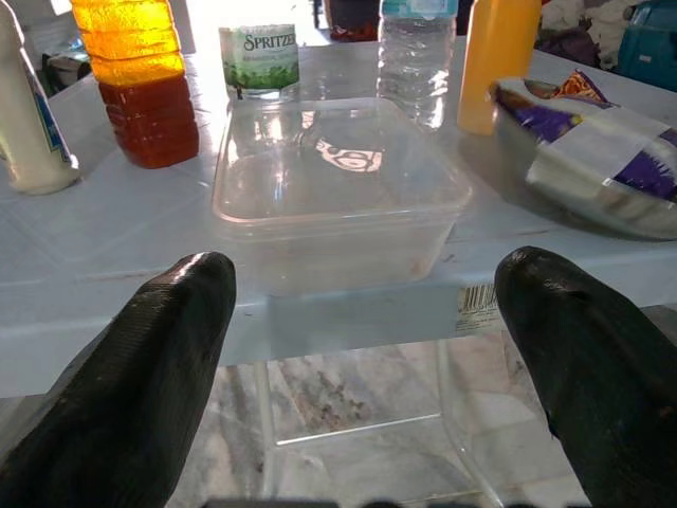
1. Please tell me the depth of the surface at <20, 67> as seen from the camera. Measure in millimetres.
277
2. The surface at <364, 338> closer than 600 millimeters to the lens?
yes
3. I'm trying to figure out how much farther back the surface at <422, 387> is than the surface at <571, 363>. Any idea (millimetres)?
968
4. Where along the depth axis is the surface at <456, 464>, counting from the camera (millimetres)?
885
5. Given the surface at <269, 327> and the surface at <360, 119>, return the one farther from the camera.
surface at <360, 119>
